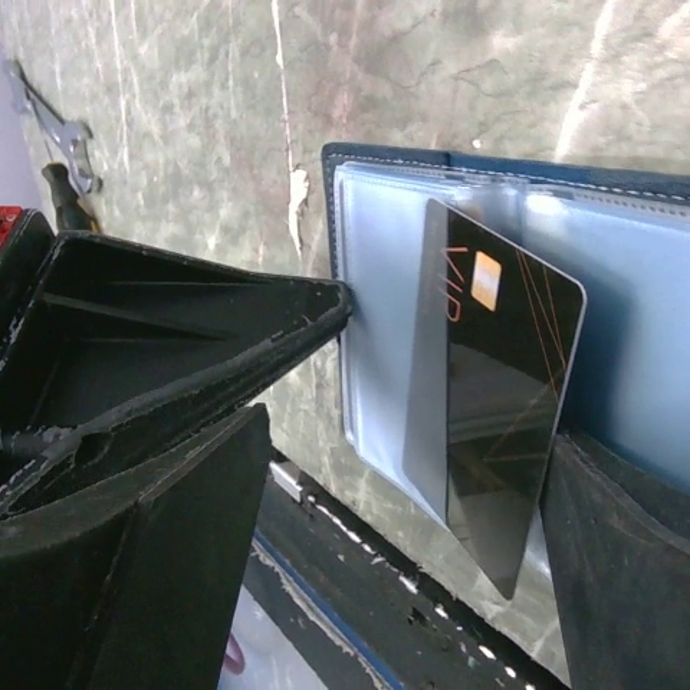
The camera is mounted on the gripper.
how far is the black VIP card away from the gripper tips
41 mm.

